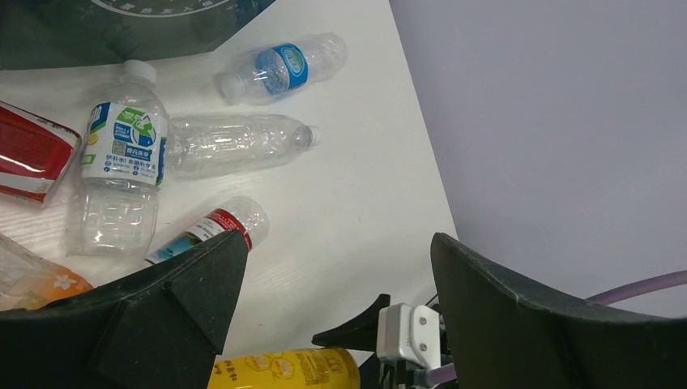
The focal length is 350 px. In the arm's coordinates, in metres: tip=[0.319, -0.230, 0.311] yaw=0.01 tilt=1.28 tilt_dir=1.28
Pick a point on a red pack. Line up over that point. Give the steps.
Red pack: pixel (39, 143)
Going straight down, the gripper lands at: (142, 268)
Gap right in the image ≈ -0.102 m
Gap up in the image ≈ 0.087 m
Image right, in the arm's axes = (cos(yaw), sin(yaw)) = (cos(0.01), sin(0.01)) = (1.000, 0.010)
Image up, in the arm's axes = (-sin(yaw), cos(yaw)) = (-0.010, 1.000)
Move = gap right × image right + gap up × image up = -0.102 × (1.000, 0.010) + 0.087 × (-0.010, 1.000) = (-0.103, 0.086) m
Target = tip + move = (0.319, -0.230) + (-0.103, 0.086) = (0.216, -0.144) m
Distance to move = √((-0.103)² + 0.086²) = 0.134 m
Already lined up (within 0.02 m)? 0.134 ≥ 0.02, so no
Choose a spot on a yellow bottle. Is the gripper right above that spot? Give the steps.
Yellow bottle: pixel (313, 369)
Going straight down, the gripper lands at: (142, 268)
Gap right in the image ≈ 0.126 m
Gap up in the image ≈ -0.092 m
Image right, in the arm's axes = (cos(yaw), sin(yaw)) = (cos(0.01), sin(0.01)) = (1.000, 0.010)
Image up, in the arm's axes = (-sin(yaw), cos(yaw)) = (-0.010, 1.000)
Move = gap right × image right + gap up × image up = 0.126 × (1.000, 0.010) + (-0.092) × (-0.010, 1.000) = (0.127, -0.091) m
Target = tip + move = (0.319, -0.230) + (0.127, -0.091) = (0.446, -0.321) m
Distance to move = √(0.127² + (-0.091)²) = 0.156 m
Lined up (within 0.02 m)? 0.156 ≥ 0.02, so no
